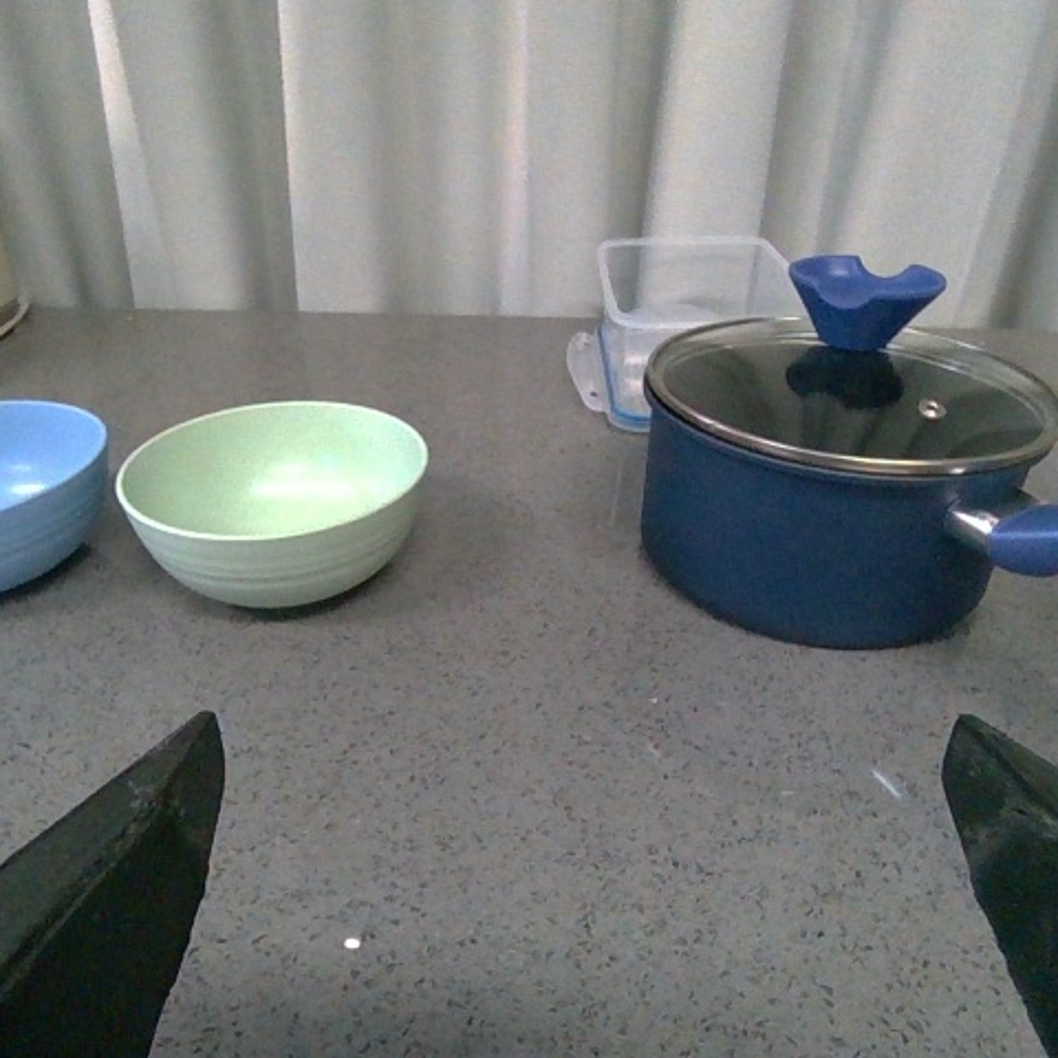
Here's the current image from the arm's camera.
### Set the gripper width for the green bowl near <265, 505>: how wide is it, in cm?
12.4 cm, roughly.

